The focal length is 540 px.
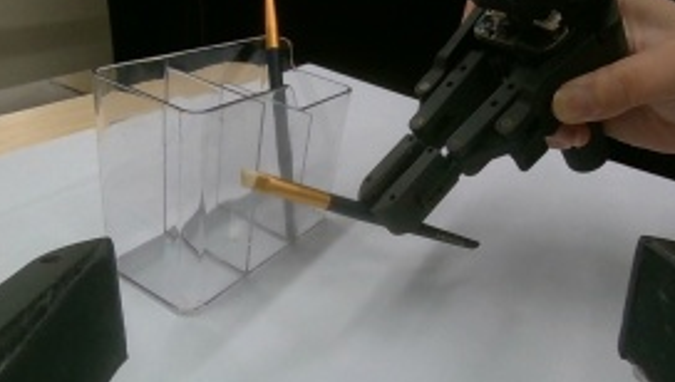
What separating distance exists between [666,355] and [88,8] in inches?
74.94

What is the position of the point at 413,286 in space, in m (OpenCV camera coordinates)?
(0.041, 0.053, 0.295)

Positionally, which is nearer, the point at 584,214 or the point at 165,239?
the point at 165,239

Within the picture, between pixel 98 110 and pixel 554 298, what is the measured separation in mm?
255

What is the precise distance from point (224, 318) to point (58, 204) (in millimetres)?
133

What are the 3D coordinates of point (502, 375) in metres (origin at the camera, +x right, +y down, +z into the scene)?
(0.076, 0.085, 0.245)

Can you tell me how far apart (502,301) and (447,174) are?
0.322 feet

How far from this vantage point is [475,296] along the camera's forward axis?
0.296 meters

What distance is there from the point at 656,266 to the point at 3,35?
5.717 feet

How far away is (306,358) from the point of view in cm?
23.5

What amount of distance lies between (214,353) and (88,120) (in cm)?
30.6

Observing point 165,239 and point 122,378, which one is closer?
point 122,378

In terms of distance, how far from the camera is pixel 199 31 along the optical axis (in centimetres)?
151.9

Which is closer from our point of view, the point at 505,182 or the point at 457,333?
the point at 457,333

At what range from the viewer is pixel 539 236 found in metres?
0.364

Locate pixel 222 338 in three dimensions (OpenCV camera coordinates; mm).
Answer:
(-52, 66, 237)

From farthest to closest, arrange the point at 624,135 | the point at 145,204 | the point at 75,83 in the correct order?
the point at 75,83 > the point at 624,135 > the point at 145,204

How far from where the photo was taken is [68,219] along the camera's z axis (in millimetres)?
296

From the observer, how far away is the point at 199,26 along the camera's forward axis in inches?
59.59

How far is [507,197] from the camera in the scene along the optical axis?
408 millimetres

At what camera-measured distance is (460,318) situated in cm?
27.7

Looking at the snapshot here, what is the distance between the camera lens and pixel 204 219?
0.226 m

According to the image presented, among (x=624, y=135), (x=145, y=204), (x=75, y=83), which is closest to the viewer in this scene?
(x=145, y=204)
